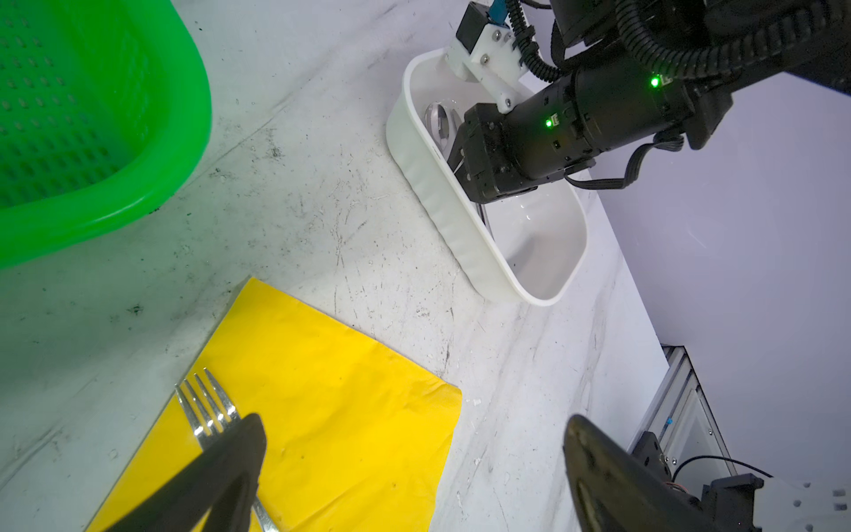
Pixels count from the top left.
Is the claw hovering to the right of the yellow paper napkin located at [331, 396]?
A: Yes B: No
A
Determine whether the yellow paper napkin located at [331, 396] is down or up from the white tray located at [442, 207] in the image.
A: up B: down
B
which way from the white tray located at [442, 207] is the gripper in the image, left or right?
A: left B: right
A
